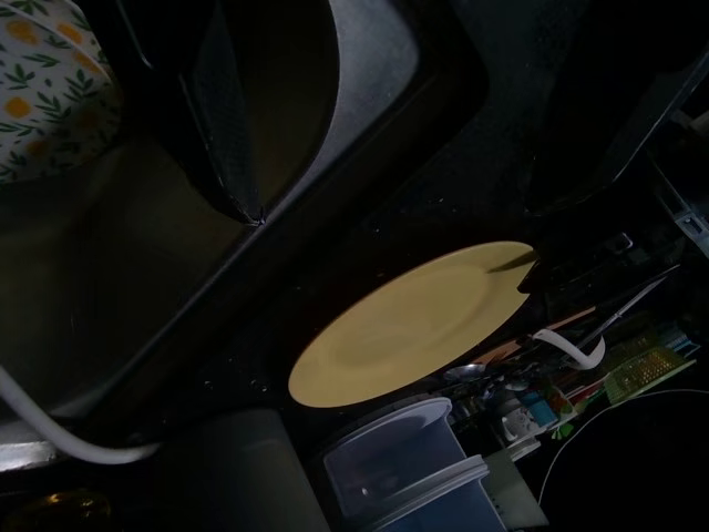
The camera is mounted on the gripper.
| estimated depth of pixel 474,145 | 19.4 cm |
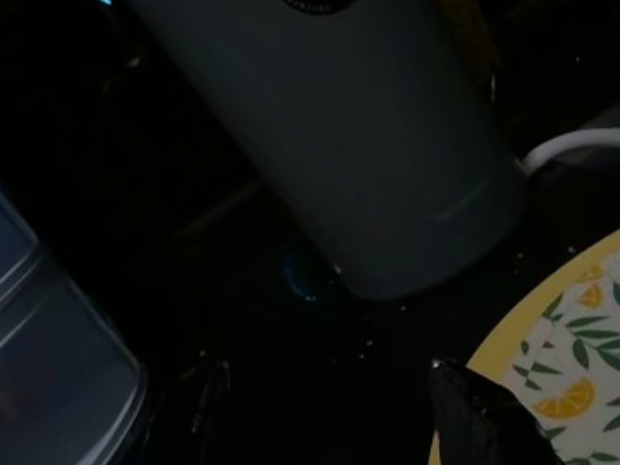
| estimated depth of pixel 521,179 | 37.8 cm |
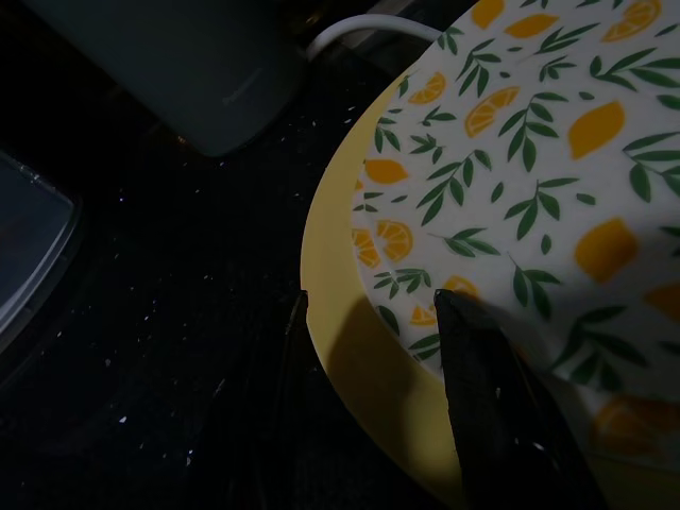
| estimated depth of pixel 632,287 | 9.0 cm |
